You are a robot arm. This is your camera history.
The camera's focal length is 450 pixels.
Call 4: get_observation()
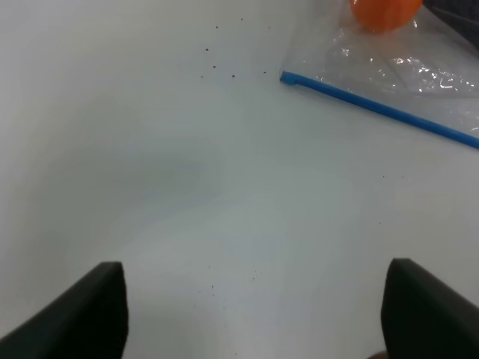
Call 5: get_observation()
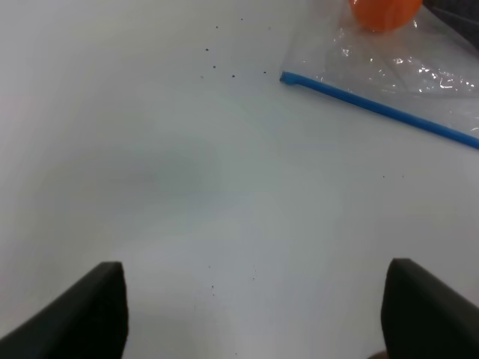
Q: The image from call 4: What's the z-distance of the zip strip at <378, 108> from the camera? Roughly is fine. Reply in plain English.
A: The depth at the zip strip at <378, 108> is 380 mm.
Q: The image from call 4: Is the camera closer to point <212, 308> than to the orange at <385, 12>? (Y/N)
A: Y
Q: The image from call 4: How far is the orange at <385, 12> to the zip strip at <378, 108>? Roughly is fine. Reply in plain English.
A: Measured in 3D, the distance from the orange at <385, 12> to the zip strip at <378, 108> is 77 mm.
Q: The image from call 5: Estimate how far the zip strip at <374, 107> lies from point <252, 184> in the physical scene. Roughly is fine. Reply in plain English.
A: The vector from point <252, 184> to the zip strip at <374, 107> has a length of 124 mm.
